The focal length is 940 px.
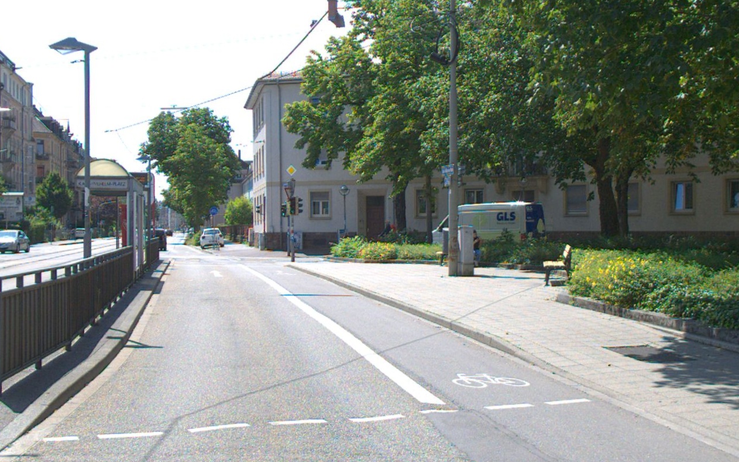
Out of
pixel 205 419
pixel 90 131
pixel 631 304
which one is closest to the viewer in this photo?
pixel 205 419

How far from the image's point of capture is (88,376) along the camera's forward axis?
30.6ft

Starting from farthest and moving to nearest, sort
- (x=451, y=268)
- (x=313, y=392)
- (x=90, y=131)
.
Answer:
1. (x=451, y=268)
2. (x=90, y=131)
3. (x=313, y=392)

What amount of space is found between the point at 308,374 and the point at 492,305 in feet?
24.8

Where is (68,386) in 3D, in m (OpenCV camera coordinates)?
(-2.78, 1.36, 8.62)

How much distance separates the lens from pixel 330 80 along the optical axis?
51964 mm

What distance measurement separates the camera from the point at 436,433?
7.44m

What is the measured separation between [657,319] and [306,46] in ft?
164

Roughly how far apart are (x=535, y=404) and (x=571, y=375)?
73.4 inches

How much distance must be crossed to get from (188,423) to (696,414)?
442cm

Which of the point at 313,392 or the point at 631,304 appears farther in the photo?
the point at 631,304

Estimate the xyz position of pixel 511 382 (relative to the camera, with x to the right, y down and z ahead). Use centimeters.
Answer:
(150, 154, 1012)

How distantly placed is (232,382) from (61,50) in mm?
6722

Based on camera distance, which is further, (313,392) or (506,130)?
(506,130)

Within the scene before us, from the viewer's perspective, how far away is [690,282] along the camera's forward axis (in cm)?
1589

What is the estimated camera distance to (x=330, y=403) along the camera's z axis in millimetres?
8795

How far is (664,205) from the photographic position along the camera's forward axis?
49.2 meters

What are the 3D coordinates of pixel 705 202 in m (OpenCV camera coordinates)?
(16.61, -1.36, 47.45)

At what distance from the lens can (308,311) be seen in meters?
17.4

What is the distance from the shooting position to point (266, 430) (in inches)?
289

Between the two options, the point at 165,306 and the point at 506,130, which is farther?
the point at 506,130

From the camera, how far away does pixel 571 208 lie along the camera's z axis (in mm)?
52802

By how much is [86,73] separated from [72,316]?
4.52 metres
